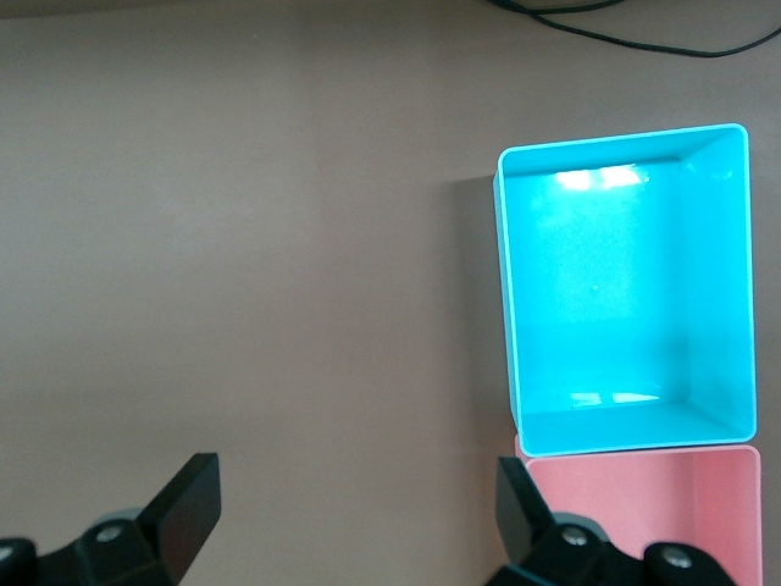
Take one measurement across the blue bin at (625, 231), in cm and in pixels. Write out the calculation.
Real span: about 32.1 cm
Edges: (619, 137), (641, 447)
Apparent span = sqrt((641 - 619)^2 + (447 - 137)^2) = 311 px
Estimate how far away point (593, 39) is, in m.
0.532
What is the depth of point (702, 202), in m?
0.513
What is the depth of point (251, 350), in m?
0.593
